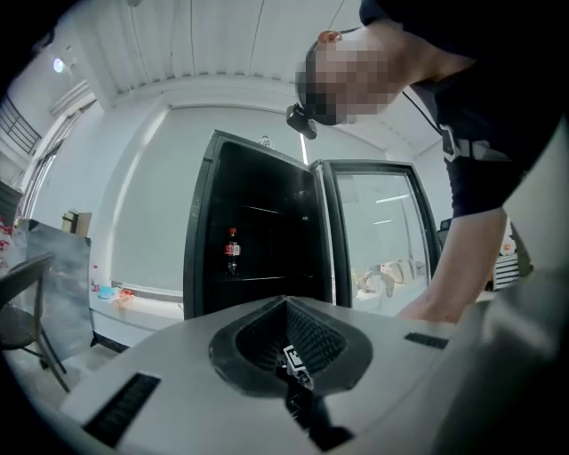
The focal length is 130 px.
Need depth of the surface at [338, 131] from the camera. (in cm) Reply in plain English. From the lens, the surface at [338, 131] is about 213.5cm away.
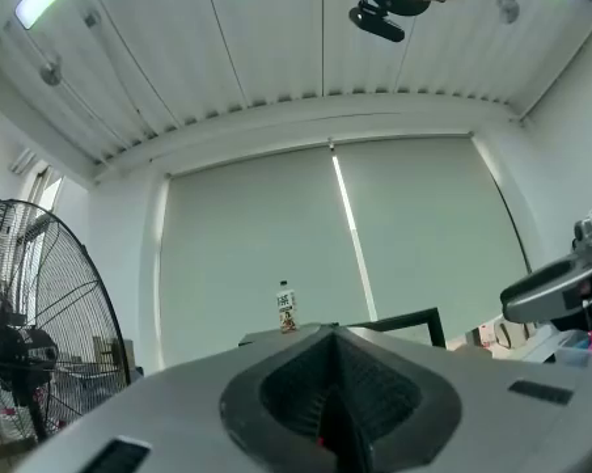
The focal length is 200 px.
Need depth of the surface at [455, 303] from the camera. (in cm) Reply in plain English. From the lens, the surface at [455, 303] is about 152.5cm away.
